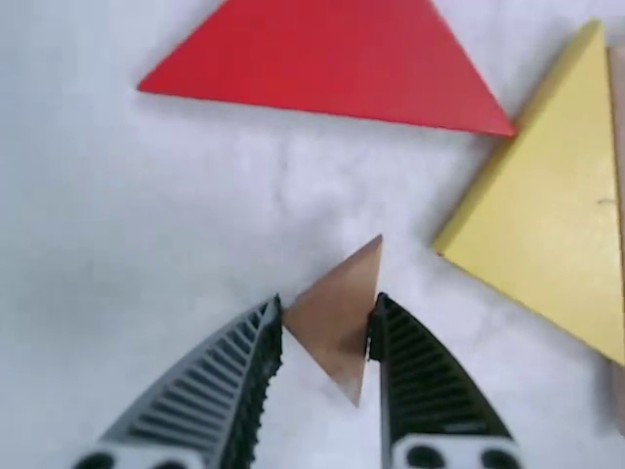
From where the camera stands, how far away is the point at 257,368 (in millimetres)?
99

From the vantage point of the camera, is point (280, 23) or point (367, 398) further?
point (367, 398)

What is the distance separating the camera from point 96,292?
13.5cm

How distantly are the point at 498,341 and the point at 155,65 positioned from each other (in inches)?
5.01

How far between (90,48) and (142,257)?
5.7 centimetres

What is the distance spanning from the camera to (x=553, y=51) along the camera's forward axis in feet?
0.370

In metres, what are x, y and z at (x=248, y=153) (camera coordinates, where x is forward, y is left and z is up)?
(0.121, 0.018, 0.023)

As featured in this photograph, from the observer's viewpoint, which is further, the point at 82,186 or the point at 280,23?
the point at 82,186

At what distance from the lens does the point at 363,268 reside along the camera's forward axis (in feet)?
0.386

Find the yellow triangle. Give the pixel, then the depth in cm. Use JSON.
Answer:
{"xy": [557, 216], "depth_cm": 11.8}

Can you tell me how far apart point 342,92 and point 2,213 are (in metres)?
0.103

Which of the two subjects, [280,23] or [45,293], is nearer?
[280,23]

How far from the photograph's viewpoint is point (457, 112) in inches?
4.32

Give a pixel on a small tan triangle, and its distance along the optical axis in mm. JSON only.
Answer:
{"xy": [337, 337], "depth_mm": 122}

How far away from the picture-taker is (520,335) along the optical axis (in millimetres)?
138

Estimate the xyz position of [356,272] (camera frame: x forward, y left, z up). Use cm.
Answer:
(11.8, -1.2, -1.0)

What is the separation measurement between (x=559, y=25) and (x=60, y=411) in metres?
0.188

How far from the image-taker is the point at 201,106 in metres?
0.117

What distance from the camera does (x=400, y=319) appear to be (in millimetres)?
113
